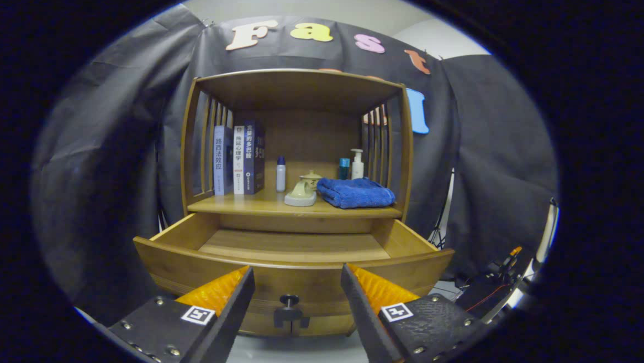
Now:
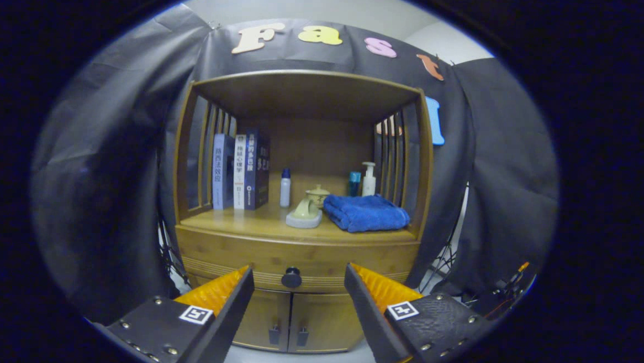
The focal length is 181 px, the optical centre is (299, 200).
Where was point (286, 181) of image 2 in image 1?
[281, 167]
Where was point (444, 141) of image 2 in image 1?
[428, 131]
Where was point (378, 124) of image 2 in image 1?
[365, 115]
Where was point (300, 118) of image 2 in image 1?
[292, 110]
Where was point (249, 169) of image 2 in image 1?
[248, 156]
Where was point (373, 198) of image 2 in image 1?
[361, 180]
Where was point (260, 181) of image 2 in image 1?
[258, 168]
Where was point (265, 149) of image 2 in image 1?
[262, 138]
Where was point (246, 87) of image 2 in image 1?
[245, 83]
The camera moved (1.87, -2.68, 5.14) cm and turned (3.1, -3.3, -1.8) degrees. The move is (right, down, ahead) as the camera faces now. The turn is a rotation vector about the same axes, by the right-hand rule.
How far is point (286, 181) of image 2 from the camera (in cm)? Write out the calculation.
Match in image 1: (281, 167)
Lens distortion: small
Corrected for the turn = (281, 167) rotated by (-3.1, 3.3, 1.8) degrees = (292, 177)
Shift in x = 292 - 286 = 6 px, too small to triangulate
Depth ≈ 56.6 cm
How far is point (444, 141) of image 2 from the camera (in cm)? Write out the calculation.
Match in image 1: (428, 131)
Lens distortion: too large to triangulate
Depth ≈ 62.5 cm
